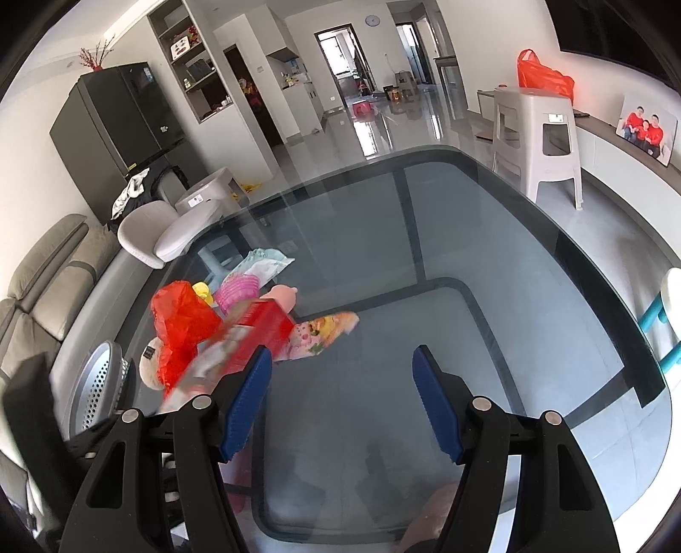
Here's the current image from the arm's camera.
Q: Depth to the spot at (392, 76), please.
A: Approximately 153.0 in
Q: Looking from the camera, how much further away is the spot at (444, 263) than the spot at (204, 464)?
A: Approximately 9.1 in
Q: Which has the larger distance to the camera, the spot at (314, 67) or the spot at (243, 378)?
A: The spot at (314, 67)
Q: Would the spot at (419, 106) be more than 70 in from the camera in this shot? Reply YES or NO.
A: YES
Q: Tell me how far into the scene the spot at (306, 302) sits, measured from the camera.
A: Approximately 12.2 in
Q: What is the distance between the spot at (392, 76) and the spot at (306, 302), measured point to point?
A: Approximately 225.3 in
